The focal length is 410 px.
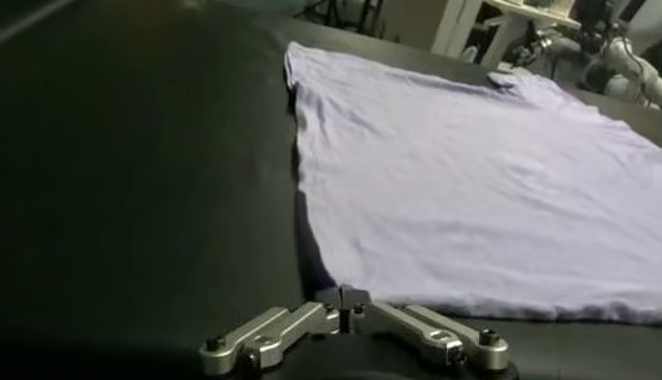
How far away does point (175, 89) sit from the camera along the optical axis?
1.275ft

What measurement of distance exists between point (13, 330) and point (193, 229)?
10.2 cm

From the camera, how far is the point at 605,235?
368mm

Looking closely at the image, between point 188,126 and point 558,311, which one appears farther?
point 188,126

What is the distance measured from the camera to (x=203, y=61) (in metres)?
0.450

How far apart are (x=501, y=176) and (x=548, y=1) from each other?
1391 mm

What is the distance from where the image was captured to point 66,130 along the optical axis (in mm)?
301

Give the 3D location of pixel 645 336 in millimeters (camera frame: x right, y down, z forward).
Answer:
(211, 99, 276)

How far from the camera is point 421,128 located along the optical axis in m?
0.448

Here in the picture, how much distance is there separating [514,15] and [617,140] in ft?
3.736

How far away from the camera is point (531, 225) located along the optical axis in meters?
0.351

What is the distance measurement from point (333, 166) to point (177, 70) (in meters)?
0.203

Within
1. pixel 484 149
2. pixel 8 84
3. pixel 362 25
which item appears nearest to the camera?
pixel 8 84

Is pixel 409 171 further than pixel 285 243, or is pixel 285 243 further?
pixel 409 171

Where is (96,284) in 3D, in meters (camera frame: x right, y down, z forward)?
(-0.121, 0.049, 0.208)

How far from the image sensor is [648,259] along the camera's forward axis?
35.5 cm

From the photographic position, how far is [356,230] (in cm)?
29.0

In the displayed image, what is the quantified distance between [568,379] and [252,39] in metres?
0.493

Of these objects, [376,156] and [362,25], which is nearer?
[376,156]

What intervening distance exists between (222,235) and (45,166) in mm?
128

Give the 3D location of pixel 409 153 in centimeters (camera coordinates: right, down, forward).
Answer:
(7.6, -3.5, 39.9)

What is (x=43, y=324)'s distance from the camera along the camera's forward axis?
18.6 cm

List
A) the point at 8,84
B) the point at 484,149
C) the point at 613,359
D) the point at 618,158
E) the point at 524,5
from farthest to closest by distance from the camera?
the point at 524,5, the point at 618,158, the point at 484,149, the point at 8,84, the point at 613,359
